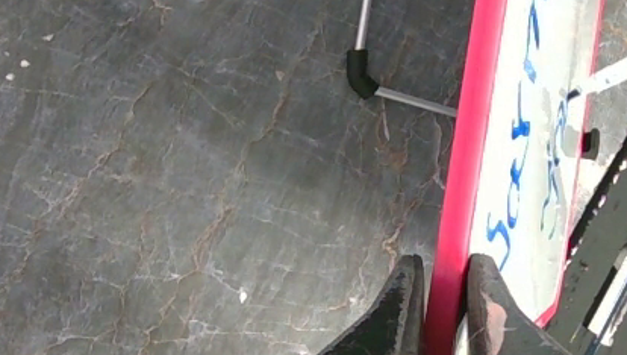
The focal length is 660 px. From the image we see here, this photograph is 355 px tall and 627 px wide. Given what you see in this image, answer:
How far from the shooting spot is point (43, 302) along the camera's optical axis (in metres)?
0.289

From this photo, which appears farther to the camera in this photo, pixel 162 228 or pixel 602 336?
pixel 602 336

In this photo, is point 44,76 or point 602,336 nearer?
point 44,76

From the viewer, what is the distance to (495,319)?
10.2 centimetres

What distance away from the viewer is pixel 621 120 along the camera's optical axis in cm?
42.6

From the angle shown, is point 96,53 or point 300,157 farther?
point 300,157

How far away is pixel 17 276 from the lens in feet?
0.936

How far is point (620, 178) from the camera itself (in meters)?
0.427

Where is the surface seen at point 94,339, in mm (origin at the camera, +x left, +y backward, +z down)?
(89, -297, 68)

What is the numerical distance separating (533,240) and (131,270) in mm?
176

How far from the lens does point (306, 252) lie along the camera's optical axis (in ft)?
1.096

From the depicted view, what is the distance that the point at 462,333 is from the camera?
0.322ft

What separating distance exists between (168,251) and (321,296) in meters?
0.078

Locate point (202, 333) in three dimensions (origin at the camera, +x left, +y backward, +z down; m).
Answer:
(0.049, -0.315, 0.071)

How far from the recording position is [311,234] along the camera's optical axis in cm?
33.5

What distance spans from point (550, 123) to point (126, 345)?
203 millimetres

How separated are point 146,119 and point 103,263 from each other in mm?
63

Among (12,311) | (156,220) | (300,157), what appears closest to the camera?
(12,311)

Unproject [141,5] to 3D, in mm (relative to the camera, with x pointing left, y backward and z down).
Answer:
(70, -300, -73)

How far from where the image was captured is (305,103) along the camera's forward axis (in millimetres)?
331

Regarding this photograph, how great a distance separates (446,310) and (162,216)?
215mm

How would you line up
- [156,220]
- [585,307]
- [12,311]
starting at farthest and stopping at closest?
[585,307]
[156,220]
[12,311]

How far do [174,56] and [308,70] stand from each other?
0.204 ft
